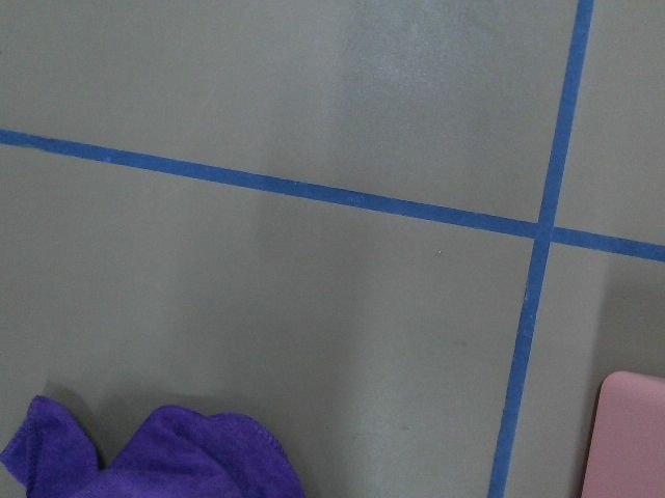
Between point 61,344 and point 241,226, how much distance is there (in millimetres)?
146

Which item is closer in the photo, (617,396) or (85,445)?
(617,396)

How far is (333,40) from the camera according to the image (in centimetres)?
31.5

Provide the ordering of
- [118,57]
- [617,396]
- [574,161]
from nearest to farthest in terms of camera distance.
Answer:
[617,396] → [574,161] → [118,57]

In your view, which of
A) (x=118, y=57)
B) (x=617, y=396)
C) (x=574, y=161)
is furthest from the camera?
(x=118, y=57)

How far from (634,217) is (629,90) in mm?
80

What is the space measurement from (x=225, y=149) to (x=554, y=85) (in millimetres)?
215

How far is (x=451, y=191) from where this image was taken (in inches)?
12.10

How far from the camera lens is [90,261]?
322 millimetres

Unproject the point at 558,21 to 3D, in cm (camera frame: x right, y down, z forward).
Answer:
(14.3, -14.5, 30.6)

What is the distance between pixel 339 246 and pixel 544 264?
0.130m

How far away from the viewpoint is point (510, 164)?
0.305 m

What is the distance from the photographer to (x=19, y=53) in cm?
32.9

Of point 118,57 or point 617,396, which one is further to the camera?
point 118,57

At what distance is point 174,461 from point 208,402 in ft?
0.130

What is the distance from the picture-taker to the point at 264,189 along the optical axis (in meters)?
0.315

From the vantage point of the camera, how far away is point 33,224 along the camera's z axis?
325mm

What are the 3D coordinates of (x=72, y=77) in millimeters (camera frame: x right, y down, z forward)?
(-178, -116, 326)

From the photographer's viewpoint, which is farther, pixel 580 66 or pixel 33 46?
pixel 33 46

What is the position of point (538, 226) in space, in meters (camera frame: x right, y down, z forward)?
(0.129, -0.013, 0.303)

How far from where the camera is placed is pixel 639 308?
0.979 feet

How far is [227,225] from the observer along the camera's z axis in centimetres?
31.6

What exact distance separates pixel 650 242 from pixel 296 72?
0.249 meters
